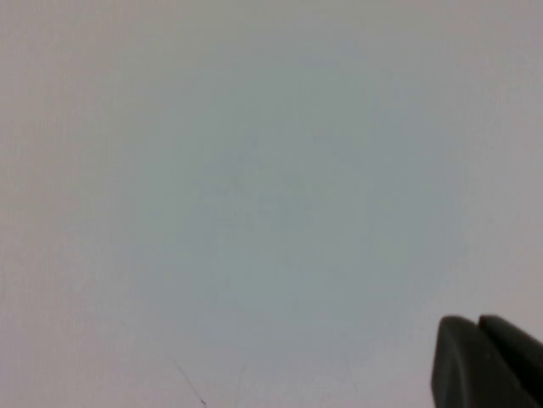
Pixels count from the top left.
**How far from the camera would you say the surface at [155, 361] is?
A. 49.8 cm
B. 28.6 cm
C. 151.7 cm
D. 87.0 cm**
A

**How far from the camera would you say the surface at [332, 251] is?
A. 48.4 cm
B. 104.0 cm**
A

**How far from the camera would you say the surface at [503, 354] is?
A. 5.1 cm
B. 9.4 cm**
B

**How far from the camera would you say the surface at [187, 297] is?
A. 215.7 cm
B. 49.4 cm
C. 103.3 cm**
B

